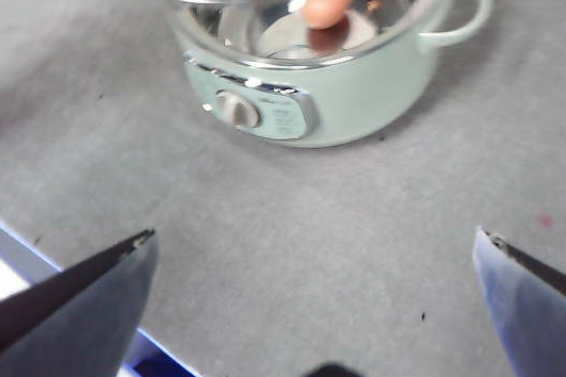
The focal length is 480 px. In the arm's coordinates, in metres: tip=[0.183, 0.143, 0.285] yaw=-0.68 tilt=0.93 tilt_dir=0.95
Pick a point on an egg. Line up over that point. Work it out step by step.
Egg: pixel (329, 3)
Spot straight below the gripper: (347, 374)
Gap right in the picture ≈ -0.012 m
Gap up in the picture ≈ 0.321 m
Picture right, in the arm's axes = (cos(yaw), sin(yaw)) = (cos(-0.68), sin(-0.68)) = (0.778, -0.629)
Picture up, in the arm's axes = (-sin(yaw), cos(yaw)) = (0.629, 0.778)
Move = gap right * picture right + gap up * picture up = -0.012 * (0.778, -0.629) + 0.321 * (0.629, 0.778) = (0.193, 0.257) m
Goal = tip + move = (0.183, 0.143) + (0.193, 0.257) = (0.376, 0.400) m
Distance to move = sqrt(0.193^2 + 0.257^2) = 0.321 m
Already lined up (within 0.02 m)? 0.321 >= 0.02, so no
